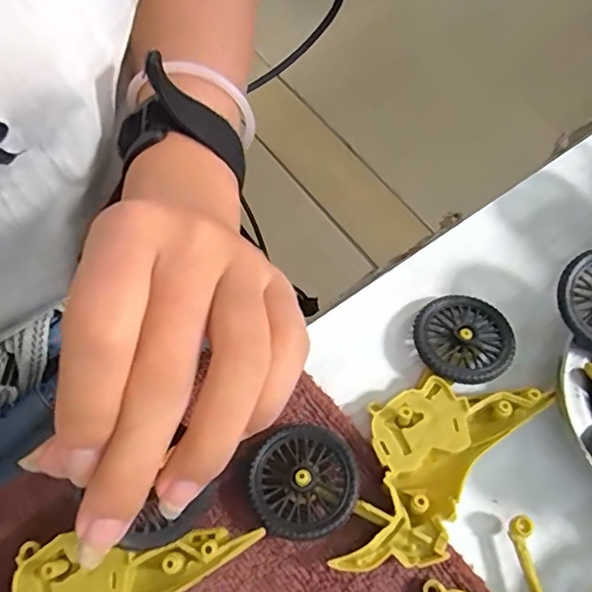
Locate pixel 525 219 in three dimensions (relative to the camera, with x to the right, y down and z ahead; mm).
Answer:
(105, -35, 253)

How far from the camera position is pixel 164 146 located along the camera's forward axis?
241 mm

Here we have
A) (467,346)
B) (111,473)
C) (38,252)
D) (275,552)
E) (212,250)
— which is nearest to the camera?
(111,473)

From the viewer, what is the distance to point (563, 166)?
0.861ft

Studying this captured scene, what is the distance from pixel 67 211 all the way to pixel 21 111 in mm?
70

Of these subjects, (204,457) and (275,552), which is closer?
(204,457)

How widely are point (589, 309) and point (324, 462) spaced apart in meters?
0.11

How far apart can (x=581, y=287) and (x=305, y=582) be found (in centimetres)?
14.4

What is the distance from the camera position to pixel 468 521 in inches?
7.86

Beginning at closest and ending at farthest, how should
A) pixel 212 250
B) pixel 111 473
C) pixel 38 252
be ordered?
pixel 111 473 < pixel 212 250 < pixel 38 252

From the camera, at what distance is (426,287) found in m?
0.24

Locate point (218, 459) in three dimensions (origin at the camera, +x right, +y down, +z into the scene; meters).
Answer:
(-0.021, 0.043, 0.147)

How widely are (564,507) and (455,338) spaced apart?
72 millimetres

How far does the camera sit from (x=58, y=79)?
0.22 m

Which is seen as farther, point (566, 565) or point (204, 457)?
point (566, 565)

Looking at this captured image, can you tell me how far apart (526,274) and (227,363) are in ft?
0.51

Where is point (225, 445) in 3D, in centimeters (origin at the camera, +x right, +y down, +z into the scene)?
(-1.9, 3.9, 14.6)

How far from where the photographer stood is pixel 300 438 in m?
0.20

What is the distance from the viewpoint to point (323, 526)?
7.10 inches

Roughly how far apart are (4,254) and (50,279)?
0.03 metres

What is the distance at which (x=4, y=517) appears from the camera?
19.2cm

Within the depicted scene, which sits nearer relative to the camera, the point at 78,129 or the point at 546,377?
the point at 546,377

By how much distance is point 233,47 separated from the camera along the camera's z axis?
300mm
